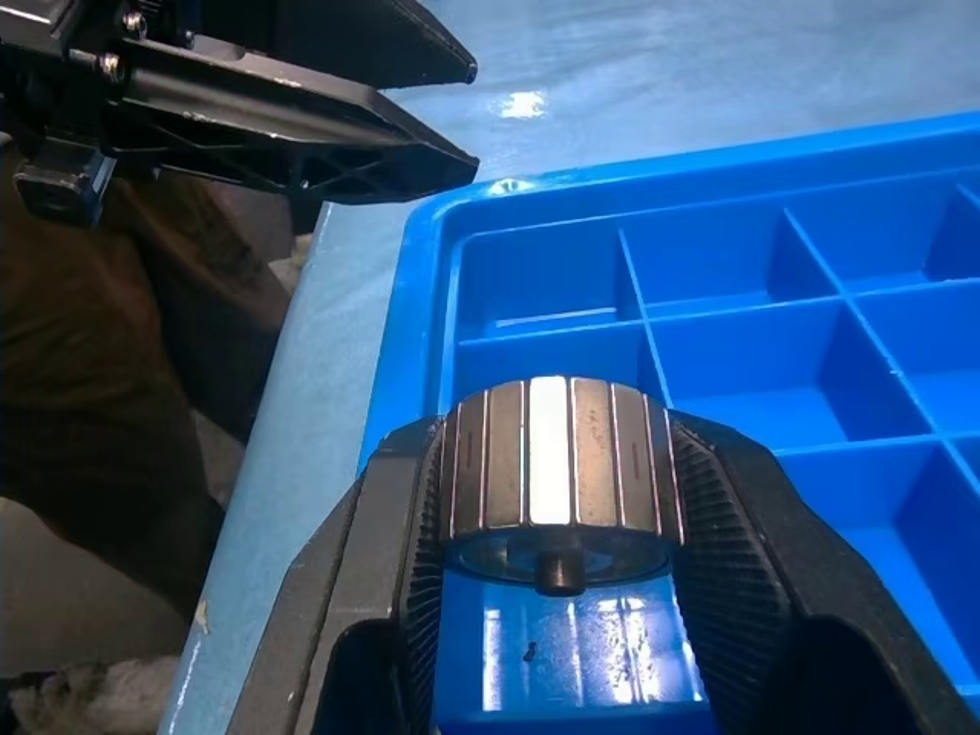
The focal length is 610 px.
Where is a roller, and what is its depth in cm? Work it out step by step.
Location: (558, 501)
Edge pixels: (441, 486), (676, 486)
Apparent size = 676 − 441 = 235 px
Physical size ≈ 3.2 cm
Distance = focal length × physical size / apparent size = 610 × 3.2 / 235 = 8.3 cm
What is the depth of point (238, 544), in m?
0.184
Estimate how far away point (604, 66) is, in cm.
43.5
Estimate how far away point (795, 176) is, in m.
0.192
